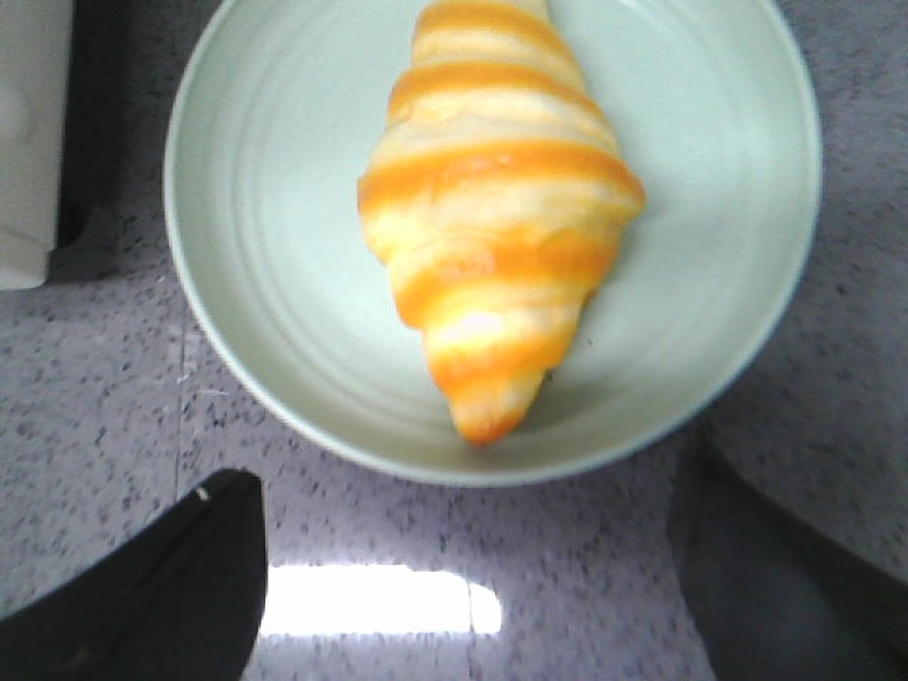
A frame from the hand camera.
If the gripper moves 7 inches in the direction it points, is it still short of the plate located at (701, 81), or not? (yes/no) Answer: No.
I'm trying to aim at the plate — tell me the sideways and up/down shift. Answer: Right by 3.0 inches, up by 2.5 inches.
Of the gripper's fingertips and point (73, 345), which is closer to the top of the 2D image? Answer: Point (73, 345).
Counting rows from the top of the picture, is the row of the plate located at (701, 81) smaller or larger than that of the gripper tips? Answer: Smaller.
